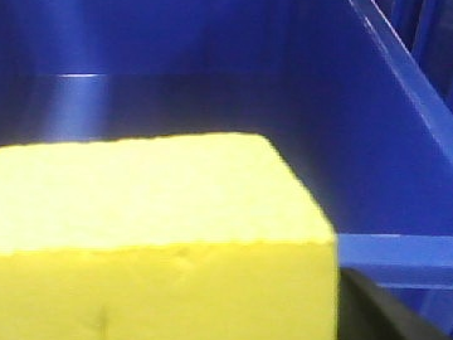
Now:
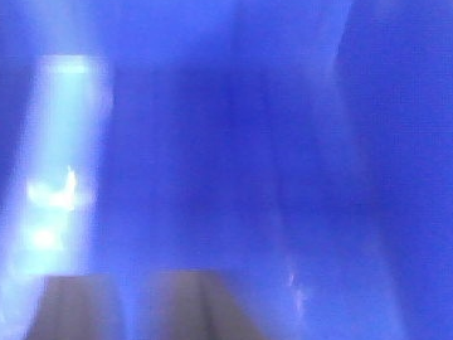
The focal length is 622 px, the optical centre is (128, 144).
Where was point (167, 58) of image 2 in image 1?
[155, 70]
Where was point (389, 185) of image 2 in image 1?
[309, 127]
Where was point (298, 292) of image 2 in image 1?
hidden
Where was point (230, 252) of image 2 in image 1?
hidden
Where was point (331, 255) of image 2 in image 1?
hidden
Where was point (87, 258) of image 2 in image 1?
hidden
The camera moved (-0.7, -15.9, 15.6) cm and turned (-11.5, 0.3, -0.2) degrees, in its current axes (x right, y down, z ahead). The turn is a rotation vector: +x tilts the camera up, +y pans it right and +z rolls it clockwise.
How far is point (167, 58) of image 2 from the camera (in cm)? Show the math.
In image 1: (155, 70)
Lens distortion: small
Without the rotation = (155, 70) rotated by (11.5, -0.3, 0.2) degrees = (153, -61)
Parallax in y = -61 - 58 = -119 px
Pixels from centre = -61 - 144 = -205 px
Depth = (focal length * move down - pixels from centre * move ahead) / parallax = (622 * (-15.9) - (-205) * 15.6) / (-119) = (-9889.8 - (-3198)) / (-119) = -6691.8 / (-119) = 56.2 cm
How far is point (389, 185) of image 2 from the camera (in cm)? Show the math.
In image 1: (309, 127)
Lens distortion: small
Without the rotation = (309, 127) rotated by (11.5, -0.3, 0.2) degrees = (310, 0)
Parallax in y = 0 - 185 = -185 px
Pixels from centre = 0 - 144 = -144 px
Depth = (focal length * move down - pixels from centre * move ahead) / parallax = (622 * (-15.9) - (-144) * 15.6) / (-185) = (-9889.8 - (-2246.4)) / (-185) = -7643.4 / (-185) = 41.3 cm
